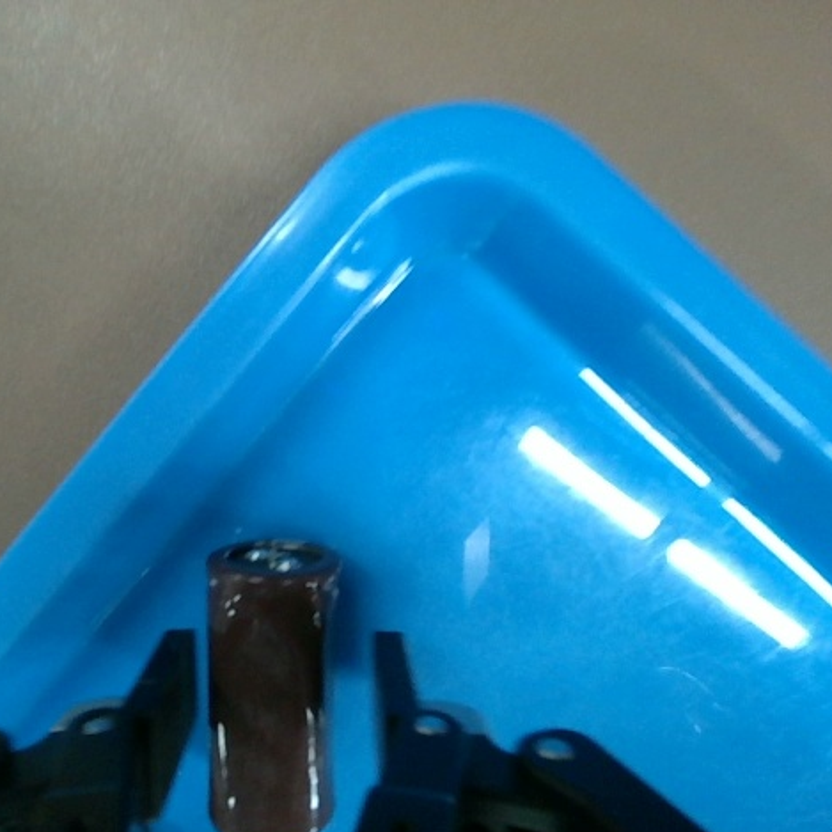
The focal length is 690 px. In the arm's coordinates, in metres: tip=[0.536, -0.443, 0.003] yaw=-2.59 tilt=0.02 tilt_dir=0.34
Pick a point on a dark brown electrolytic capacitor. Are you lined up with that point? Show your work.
Dark brown electrolytic capacitor: at (272, 685)
Spot straight below the gripper: (281, 693)
Error right in the picture ≈ 0.000 m
Error up in the picture ≈ 0.014 m
Picture right, in the arm's axes = (cos(yaw), sin(yaw)) = (cos(-2.59), sin(-2.59)) = (-0.852, -0.524)
Picture up, in the arm's axes = (-sin(yaw), cos(yaw)) = (0.524, -0.852)
Move = error right · picture right + error up · picture up = 0.000 · (-0.852, -0.524) + 0.014 · (0.524, -0.852) = (0.007, -0.012) m
Target = tip + move = (0.536, -0.443) + (0.007, -0.012) = (0.543, -0.455) m
Distance to move = √(0.007² + (-0.012)²) = 0.014 m
Lined up (within 0.02 m)? 0.014 < 0.02, so yes
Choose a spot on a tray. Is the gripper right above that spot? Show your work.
Tray: at (604, 621)
Spot straight below the gripper: (281, 693)
Error right in the picture ≈ 0.078 m
Error up in the picture ≈ 0.014 m
Picture right, in the arm's axes = (cos(yaw), sin(yaw)) = (cos(-2.59), sin(-2.59)) = (-0.852, -0.524)
Picture up, in the arm's axes = (-sin(yaw), cos(yaw)) = (0.524, -0.852)
Move = error right · picture right + error up · picture up = 0.078 · (-0.852, -0.524) + 0.014 · (0.524, -0.852) = (-0.059, -0.053) m
Target = tip + move = (0.536, -0.443) + (-0.059, -0.053) = (0.477, -0.496) m
Distance to move = √((-0.059)² + (-0.053)²) = 0.079 m
Lined up (within 0.02 m)? 0.079 ≥ 0.02, so no
